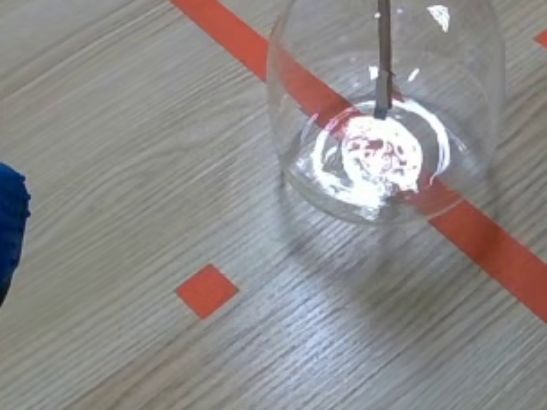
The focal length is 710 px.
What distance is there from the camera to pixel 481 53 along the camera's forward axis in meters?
0.248

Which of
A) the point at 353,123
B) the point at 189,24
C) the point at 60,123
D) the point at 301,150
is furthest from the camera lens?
the point at 189,24

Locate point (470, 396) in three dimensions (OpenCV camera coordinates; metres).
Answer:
(0.071, 0.069, 0.258)

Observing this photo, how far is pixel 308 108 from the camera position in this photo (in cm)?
25.9

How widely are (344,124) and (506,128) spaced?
109 mm

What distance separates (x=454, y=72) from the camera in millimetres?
244

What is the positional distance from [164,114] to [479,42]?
0.548 feet

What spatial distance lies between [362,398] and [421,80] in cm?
11.7

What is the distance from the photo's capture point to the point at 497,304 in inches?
10.92

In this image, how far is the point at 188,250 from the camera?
1.008ft

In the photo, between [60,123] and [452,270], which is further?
[60,123]

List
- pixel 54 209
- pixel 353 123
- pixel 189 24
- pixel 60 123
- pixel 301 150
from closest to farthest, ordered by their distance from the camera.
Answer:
pixel 353 123 → pixel 301 150 → pixel 54 209 → pixel 60 123 → pixel 189 24

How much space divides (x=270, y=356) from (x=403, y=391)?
0.051 meters

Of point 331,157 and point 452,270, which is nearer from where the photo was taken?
point 331,157

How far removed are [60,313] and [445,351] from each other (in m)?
0.157

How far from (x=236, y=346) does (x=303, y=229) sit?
0.196 feet

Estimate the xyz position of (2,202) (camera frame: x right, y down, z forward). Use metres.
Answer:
(-0.040, 0.000, 0.103)

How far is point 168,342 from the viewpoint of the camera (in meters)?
0.283

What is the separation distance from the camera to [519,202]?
0.303 m

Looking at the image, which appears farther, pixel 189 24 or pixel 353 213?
pixel 189 24

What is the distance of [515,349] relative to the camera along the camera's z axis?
26.7 cm

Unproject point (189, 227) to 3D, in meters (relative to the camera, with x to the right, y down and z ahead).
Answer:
(-0.037, 0.010, 0.314)

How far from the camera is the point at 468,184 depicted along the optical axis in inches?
11.36
